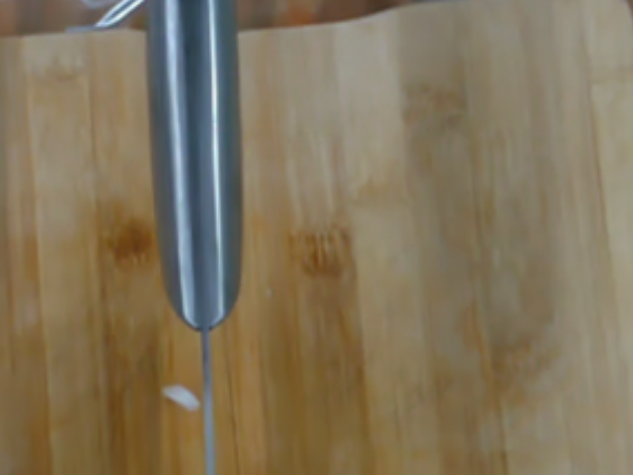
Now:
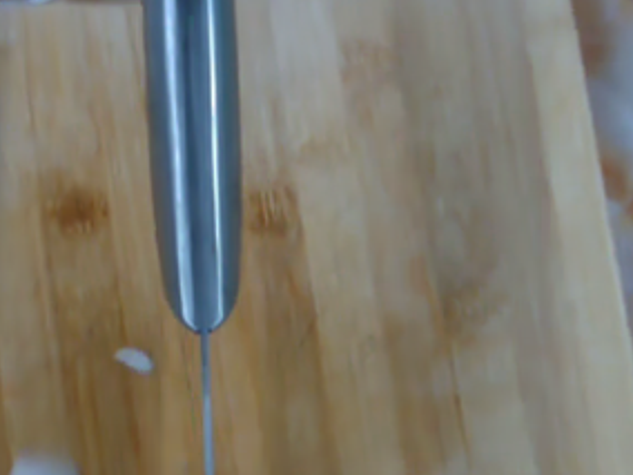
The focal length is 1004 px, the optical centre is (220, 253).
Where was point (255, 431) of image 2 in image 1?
[298, 472]
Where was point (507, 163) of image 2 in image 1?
[567, 217]
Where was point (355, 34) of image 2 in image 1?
[420, 79]
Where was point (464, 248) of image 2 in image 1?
[519, 300]
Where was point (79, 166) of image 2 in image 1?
[137, 197]
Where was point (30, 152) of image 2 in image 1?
[89, 181]
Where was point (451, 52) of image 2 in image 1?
[516, 101]
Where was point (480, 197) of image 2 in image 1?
[538, 249]
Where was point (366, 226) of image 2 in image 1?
[421, 272]
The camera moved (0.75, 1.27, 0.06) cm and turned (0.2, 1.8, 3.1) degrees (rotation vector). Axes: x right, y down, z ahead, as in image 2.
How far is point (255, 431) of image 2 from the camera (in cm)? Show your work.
In image 1: (298, 472)
Lens distortion: small
Corrected for the turn = (298, 472) rotated by (-0.2, -1.8, -3.1) degrees = (278, 472)
Shift in y = 472 - 431 = 41 px
Pixels from centre = 472 - 253 = 219 px
Depth = (focal length * move down - pixels from centre * move ahead) / shift = (1004 * 1.27 - 219 * 0.06) / 41 = (1275.08 - 13.14) / 41 = 1261.94 / 41 = 30.8 cm
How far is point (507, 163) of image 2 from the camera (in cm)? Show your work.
In image 1: (567, 217)
Lens distortion: small
Corrected for the turn = (567, 217) rotated by (-0.2, -1.8, -3.1) degrees = (530, 203)
Shift in y = 203 - 163 = 40 px
Pixels from centre = 203 - 253 = -50 px
Depth = (focal length * move down - pixels from centre * move ahead) / shift = (1004 * 1.27 - (-50) * 0.06) / 40 = (1275.08 - (-3)) / 40 = 1278.08 / 40 = 32.0 cm
